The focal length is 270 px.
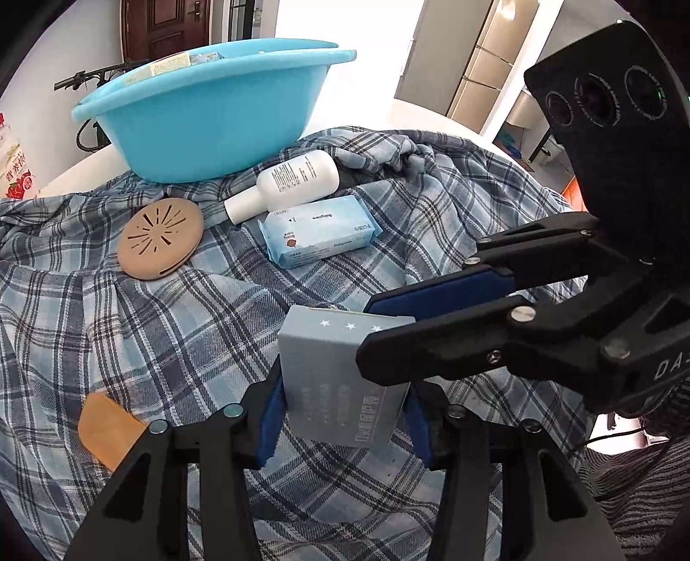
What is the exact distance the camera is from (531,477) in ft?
0.135

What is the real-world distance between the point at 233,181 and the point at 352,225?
12.2cm

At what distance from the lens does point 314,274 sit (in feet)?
0.629

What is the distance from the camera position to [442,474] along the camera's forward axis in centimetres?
13.3

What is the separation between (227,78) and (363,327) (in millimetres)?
170

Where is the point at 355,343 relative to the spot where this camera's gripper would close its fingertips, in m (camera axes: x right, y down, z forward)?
(0.004, -0.018, -0.049)

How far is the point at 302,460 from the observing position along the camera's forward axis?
0.123 m

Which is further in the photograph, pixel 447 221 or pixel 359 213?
pixel 447 221

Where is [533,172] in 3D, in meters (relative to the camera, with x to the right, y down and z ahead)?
(2.130, -1.343, 2.208)

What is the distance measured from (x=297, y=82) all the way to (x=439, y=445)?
0.767 feet

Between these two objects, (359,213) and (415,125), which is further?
(415,125)

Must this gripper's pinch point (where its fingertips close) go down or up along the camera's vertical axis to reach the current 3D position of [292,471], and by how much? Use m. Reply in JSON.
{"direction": "down", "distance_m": 0.063}

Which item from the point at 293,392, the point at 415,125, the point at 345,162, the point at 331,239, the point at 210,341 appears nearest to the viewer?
the point at 293,392

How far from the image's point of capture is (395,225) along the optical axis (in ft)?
0.757

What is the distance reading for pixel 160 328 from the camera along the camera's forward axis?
148 millimetres

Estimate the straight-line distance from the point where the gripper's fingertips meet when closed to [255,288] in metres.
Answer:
0.073

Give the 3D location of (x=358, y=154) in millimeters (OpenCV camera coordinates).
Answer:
(12, -115, 201)

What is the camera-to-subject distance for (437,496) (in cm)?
12.5

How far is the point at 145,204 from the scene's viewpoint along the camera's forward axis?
7.38 inches

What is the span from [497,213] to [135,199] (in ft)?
1.259

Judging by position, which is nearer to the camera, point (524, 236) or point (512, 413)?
point (524, 236)

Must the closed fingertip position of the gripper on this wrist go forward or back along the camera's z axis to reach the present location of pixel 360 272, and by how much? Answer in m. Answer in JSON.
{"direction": "forward", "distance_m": 0.067}

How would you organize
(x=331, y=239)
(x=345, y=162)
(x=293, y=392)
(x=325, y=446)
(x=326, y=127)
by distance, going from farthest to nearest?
1. (x=326, y=127)
2. (x=345, y=162)
3. (x=331, y=239)
4. (x=325, y=446)
5. (x=293, y=392)

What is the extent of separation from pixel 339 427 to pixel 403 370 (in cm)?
4.5

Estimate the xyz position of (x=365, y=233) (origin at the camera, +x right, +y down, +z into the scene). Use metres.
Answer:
(0.015, -0.043, 0.192)

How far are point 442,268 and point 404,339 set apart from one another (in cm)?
15.9

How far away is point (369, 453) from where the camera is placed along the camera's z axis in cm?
13.6
